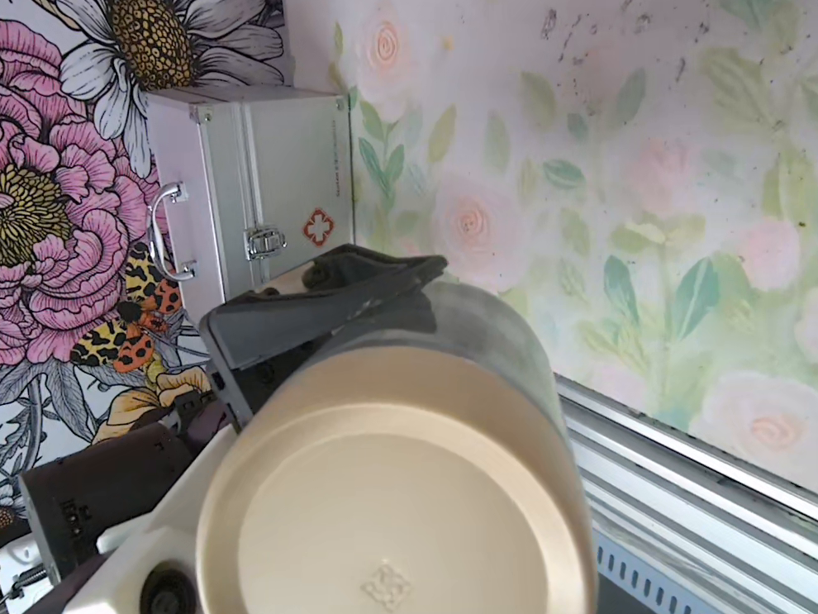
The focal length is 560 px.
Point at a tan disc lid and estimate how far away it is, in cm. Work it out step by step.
Position in the image: (397, 578)
Edges: (198, 530), (596, 578)
Size in pixels = √((596 − 198)² + (578 − 530)²) = 401 px
Physical size ≈ 7.6 cm
Depth = focal length × physical size ÷ size in pixels = 560 × 7.6 ÷ 401 = 10.6 cm
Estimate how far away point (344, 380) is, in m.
0.106
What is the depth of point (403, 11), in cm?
47.6
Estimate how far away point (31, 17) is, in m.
0.530
